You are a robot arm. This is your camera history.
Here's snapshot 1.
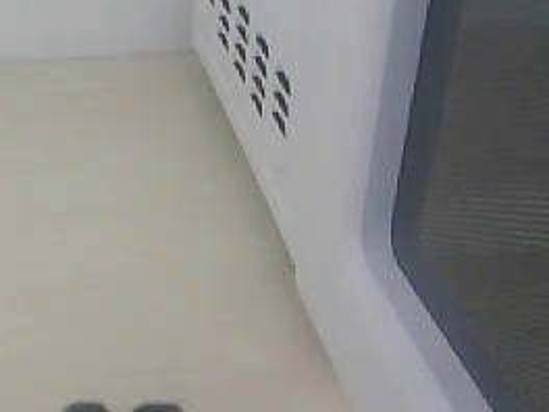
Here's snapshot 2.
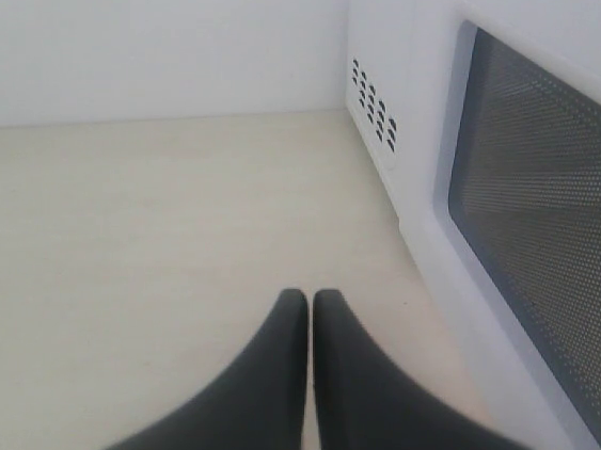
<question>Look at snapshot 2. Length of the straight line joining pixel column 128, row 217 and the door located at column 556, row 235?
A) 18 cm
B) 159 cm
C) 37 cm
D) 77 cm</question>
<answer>C) 37 cm</answer>
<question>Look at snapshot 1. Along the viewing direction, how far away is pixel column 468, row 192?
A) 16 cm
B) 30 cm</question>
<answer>B) 30 cm</answer>
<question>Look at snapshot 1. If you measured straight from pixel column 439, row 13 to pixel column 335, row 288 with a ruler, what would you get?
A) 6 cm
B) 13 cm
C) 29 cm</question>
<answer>B) 13 cm</answer>
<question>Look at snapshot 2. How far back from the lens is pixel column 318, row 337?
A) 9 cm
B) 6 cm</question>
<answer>A) 9 cm</answer>
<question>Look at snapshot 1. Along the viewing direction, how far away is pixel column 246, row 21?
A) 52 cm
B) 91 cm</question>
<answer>A) 52 cm</answer>
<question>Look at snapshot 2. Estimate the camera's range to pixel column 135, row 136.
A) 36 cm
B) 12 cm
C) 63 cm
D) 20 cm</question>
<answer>C) 63 cm</answer>
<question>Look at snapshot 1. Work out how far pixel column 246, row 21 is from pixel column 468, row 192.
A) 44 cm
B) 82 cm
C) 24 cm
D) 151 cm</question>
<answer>C) 24 cm</answer>
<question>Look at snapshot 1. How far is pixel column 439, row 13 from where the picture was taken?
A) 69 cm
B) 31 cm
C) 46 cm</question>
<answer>B) 31 cm</answer>
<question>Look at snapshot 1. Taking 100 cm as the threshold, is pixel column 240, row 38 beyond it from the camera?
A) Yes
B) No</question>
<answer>B) No</answer>
